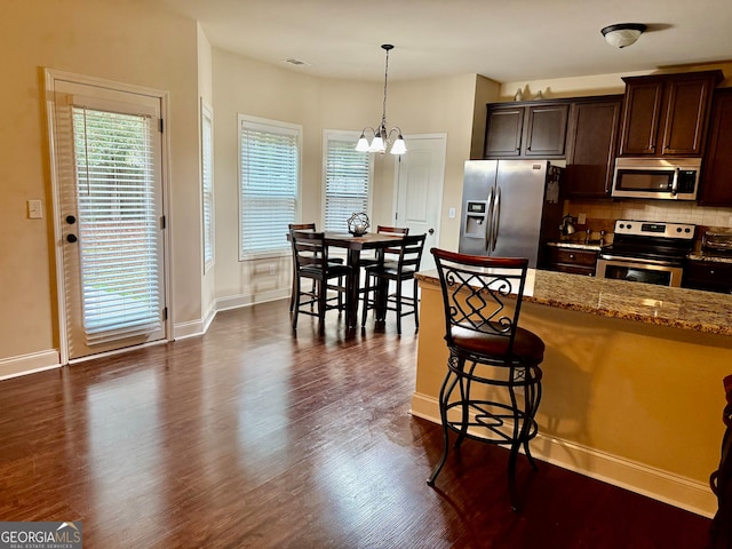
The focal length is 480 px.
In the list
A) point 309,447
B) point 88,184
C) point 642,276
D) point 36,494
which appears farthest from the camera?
point 642,276

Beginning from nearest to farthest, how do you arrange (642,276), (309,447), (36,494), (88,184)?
(36,494) < (309,447) < (88,184) < (642,276)

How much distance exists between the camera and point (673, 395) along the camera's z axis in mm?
2150

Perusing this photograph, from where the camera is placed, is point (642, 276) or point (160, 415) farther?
point (642, 276)

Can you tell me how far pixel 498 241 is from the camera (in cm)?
520

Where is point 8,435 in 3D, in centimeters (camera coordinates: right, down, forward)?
(-193, 87, 259)

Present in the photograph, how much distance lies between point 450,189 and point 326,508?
4.40m

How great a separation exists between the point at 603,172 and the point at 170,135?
421 cm

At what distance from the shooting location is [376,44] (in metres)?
4.51

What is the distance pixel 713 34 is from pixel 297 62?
151 inches

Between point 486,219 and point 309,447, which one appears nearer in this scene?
point 309,447

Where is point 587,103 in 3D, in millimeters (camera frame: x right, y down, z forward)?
(2309, -1784, 5004)

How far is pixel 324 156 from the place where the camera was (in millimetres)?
6164

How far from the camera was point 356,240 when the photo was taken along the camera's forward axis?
4.55 m

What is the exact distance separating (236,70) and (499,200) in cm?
315

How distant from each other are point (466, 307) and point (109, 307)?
9.17 feet

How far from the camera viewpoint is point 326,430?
109 inches

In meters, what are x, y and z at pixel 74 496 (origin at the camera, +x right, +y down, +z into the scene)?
(-1.27, 0.97, 2.09)

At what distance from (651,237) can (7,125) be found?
5.51 m

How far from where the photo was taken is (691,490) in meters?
2.15

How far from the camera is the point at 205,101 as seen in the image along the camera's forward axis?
15.0ft

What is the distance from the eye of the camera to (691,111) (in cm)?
438
